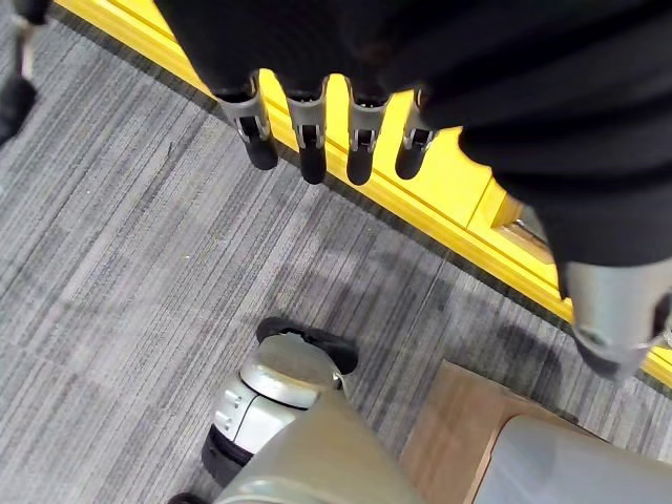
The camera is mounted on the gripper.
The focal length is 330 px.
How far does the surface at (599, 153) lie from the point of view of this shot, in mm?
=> 47 mm
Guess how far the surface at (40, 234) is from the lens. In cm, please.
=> 51.6 cm
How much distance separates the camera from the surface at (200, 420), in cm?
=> 55.4 cm
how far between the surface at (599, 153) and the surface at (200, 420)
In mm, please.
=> 636 mm
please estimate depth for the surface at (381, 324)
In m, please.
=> 0.619 m
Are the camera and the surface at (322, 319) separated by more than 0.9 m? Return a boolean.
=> false
